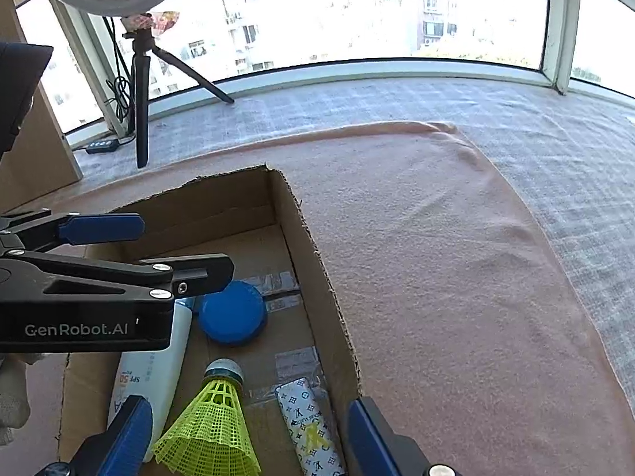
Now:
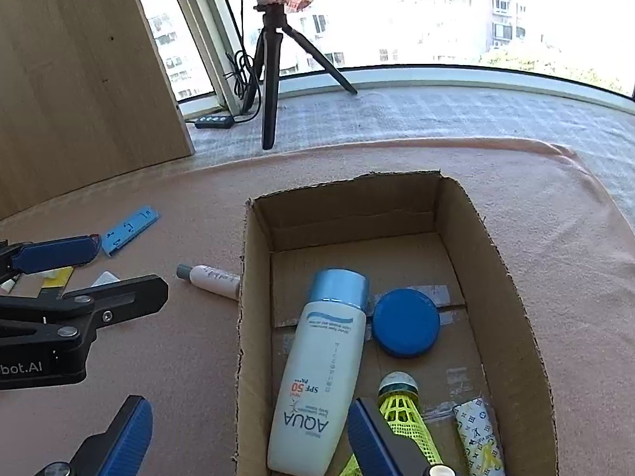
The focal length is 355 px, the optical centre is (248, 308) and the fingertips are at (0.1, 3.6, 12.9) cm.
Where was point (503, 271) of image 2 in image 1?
[315, 256]
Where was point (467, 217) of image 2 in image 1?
[290, 206]
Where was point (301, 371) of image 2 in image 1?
[128, 364]
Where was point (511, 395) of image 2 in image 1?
[334, 374]
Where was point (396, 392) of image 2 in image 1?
[216, 377]
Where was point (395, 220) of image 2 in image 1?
[232, 218]
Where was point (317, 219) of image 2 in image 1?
[159, 228]
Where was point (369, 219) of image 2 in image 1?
[207, 220]
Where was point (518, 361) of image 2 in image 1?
[333, 342]
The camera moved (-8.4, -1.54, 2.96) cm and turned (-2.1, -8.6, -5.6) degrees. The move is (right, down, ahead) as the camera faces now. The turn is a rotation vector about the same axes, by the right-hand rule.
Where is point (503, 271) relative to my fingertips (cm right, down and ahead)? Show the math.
Match in image 1: (315, 256)
Lens distortion: too large to triangulate
Depth by eye ≈ 18.1 cm
Right of the camera ≈ 16.1 cm
Down from the camera ≈ -2.3 cm
From the fingertips = (right, down, depth) − fingertips = (16.1, -2.3, 18.1) − (0.1, 3.6, 12.9) = (16.0, -5.9, 5.2) cm
Between the fingers? no
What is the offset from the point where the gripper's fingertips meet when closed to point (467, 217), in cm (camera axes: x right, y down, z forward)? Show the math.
Match in image 1: (290, 206)
Lens distortion: too large to triangulate
Depth by eye ≈ 21.9 cm
Right of the camera ≈ 16.1 cm
Down from the camera ≈ -6.7 cm
From the fingertips = (right, down, depth) − fingertips = (16.1, -6.7, 21.9) − (0.1, 3.6, 12.9) = (16.0, -10.3, 9.0) cm
Between the fingers? no
